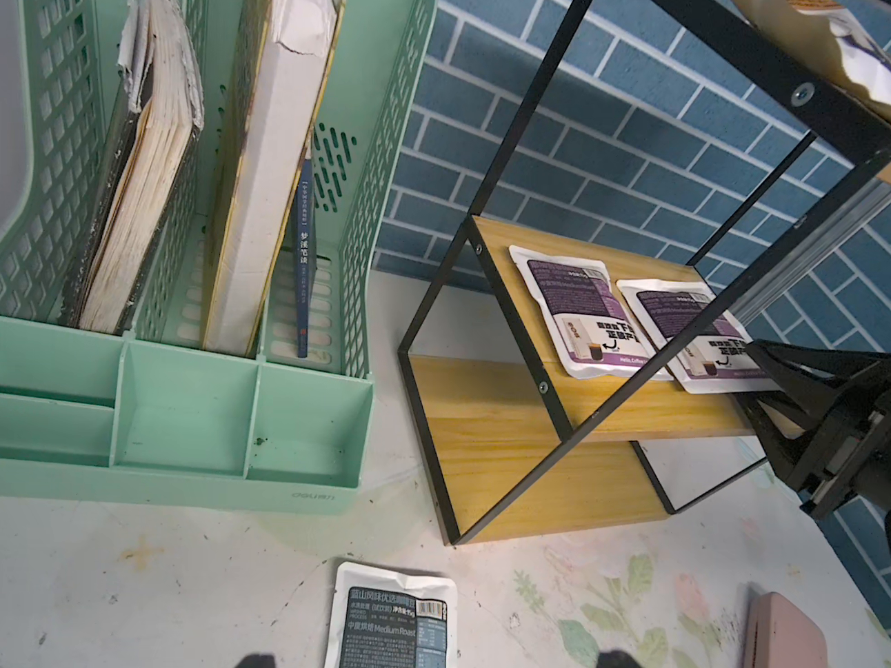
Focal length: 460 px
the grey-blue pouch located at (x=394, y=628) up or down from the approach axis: down
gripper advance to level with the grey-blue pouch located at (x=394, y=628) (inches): 6.6
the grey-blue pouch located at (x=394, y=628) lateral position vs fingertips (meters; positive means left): 0.029
